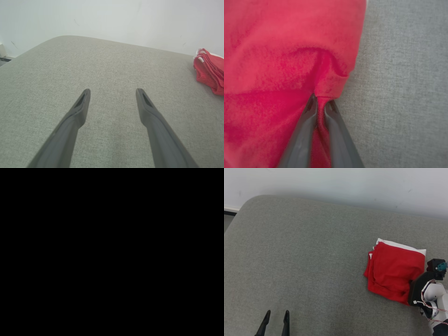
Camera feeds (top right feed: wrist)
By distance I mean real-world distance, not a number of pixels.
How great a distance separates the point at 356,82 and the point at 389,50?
1.57 inches

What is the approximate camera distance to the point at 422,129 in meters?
0.09

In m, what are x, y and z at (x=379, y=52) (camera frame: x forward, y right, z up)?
(0.106, 0.038, 0.027)

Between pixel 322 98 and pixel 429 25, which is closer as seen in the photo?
pixel 322 98

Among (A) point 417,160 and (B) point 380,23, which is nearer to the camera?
(A) point 417,160

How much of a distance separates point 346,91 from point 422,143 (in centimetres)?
7.0

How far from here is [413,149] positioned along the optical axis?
0.09m

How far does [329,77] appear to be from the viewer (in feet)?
0.30

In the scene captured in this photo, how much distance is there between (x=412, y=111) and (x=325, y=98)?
70mm

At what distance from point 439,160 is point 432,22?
117 millimetres

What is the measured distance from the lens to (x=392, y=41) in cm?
10.8

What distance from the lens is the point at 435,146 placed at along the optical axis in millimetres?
87

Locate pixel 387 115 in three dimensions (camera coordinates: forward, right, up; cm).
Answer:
(9.4, 4.2, -2.5)

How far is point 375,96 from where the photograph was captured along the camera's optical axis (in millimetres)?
97

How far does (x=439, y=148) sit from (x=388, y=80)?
64mm

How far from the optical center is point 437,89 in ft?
0.32

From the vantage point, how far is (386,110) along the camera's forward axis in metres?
0.10

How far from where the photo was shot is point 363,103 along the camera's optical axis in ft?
0.32

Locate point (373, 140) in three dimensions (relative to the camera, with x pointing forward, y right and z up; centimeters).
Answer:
(9.0, 3.0, -4.5)

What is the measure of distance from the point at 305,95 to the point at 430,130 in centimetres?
10.3
